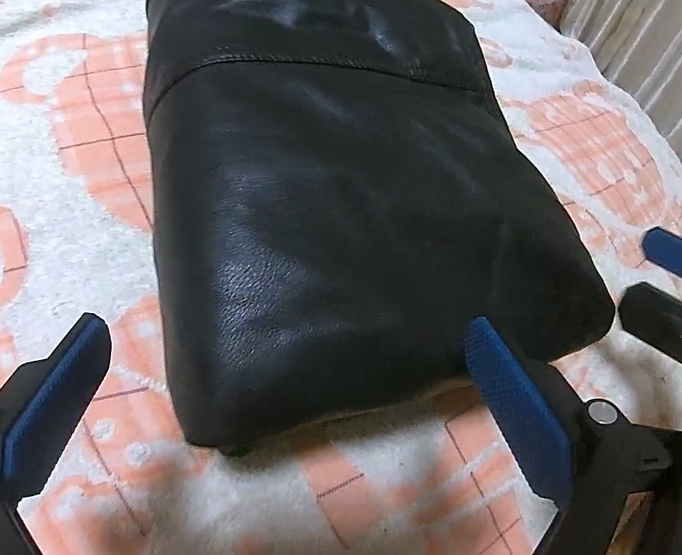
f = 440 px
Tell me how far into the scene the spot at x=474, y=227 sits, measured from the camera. 158 mm
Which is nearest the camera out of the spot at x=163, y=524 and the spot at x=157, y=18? the spot at x=163, y=524
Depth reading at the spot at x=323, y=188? 146 mm
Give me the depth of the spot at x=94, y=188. 204 mm
